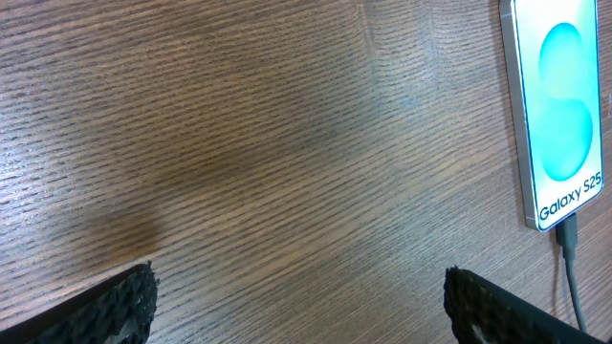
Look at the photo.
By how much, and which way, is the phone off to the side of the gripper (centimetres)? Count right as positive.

13.3

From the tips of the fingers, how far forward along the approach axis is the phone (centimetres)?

11.6

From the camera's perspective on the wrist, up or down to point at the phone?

up

